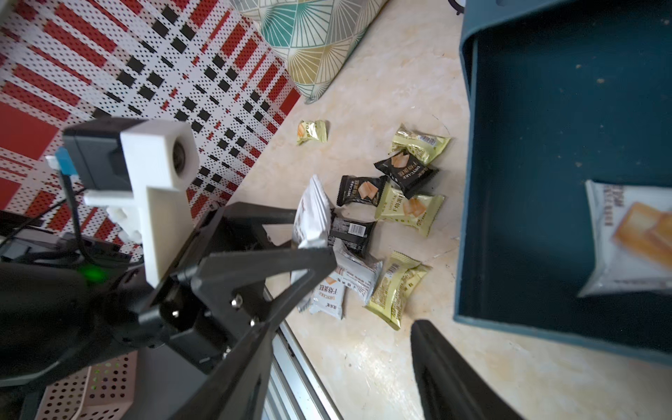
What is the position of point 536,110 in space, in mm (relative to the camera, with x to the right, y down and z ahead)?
(121, -55, 142)

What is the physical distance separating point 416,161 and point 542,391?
0.256 m

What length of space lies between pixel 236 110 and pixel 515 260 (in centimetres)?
63.5

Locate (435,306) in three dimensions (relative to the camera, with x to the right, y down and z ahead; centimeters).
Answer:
(11.5, 10.8, 27.4)

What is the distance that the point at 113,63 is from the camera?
427 millimetres

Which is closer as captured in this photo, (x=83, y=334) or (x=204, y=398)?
(x=204, y=398)

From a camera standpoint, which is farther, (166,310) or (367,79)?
(367,79)

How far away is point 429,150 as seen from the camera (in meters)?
0.327

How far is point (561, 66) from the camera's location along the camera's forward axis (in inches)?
5.60

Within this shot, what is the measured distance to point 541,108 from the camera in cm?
14.1

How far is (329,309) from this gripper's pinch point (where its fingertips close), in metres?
0.247

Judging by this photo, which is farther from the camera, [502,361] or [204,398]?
[502,361]

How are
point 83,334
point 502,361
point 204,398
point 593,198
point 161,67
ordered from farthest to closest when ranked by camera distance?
point 161,67 → point 502,361 → point 83,334 → point 593,198 → point 204,398

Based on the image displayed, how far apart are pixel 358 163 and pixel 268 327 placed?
34.9 centimetres

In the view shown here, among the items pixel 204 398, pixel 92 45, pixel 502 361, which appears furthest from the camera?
pixel 92 45

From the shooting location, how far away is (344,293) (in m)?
0.341

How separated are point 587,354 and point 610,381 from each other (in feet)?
0.062

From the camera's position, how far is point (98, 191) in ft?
0.416

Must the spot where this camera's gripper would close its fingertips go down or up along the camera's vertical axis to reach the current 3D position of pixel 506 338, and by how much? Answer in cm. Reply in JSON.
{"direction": "down", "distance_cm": 7.0}

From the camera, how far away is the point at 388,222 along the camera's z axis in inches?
13.61

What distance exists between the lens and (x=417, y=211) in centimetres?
30.9

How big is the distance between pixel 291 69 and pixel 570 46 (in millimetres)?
483

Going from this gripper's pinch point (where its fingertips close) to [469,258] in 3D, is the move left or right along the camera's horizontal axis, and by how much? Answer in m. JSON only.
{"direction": "right", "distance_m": 0.053}

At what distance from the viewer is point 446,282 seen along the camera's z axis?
277 millimetres

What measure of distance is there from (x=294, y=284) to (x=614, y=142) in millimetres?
193

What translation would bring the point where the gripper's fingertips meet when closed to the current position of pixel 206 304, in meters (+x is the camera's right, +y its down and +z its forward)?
(-0.076, 0.001, 0.039)

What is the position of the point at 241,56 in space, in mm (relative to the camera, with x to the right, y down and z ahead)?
(-226, -329, 550)
